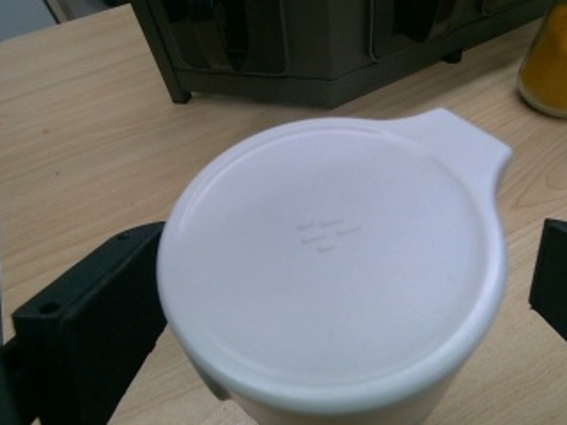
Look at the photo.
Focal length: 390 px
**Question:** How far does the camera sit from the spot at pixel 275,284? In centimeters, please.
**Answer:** 6.5 centimeters.

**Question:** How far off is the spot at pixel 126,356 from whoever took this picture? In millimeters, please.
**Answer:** 75 millimeters.

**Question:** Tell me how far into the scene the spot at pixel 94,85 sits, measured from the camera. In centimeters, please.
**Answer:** 35.9 centimeters.

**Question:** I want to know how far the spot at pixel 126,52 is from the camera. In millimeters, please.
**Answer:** 392 millimeters.

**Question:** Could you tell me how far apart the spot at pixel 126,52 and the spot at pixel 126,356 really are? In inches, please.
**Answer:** 15.3 inches.

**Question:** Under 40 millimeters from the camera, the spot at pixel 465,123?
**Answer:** No.

